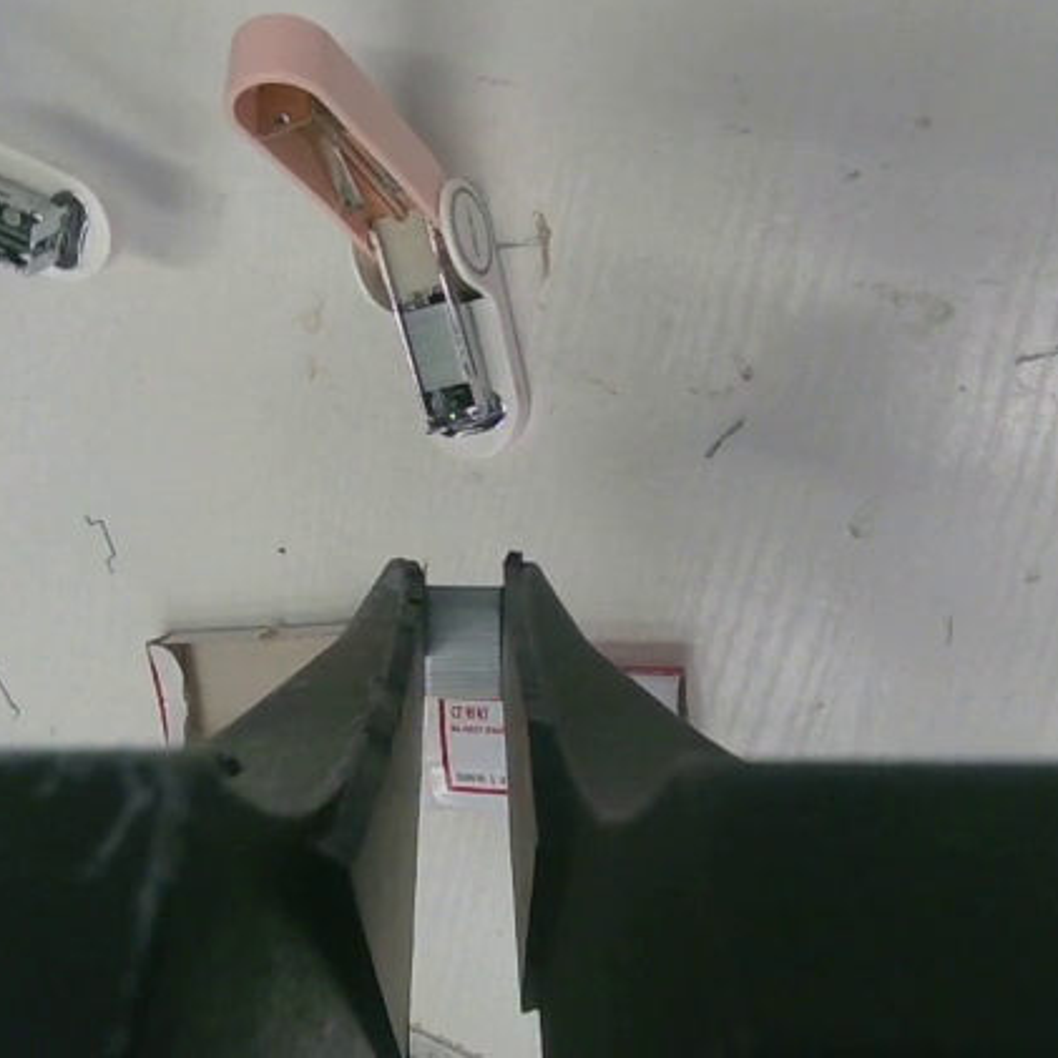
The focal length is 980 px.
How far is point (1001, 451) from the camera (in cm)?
20.6
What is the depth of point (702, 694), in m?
0.240
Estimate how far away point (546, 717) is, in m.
0.085
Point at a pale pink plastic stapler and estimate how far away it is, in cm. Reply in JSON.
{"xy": [302, 101], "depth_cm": 18.2}
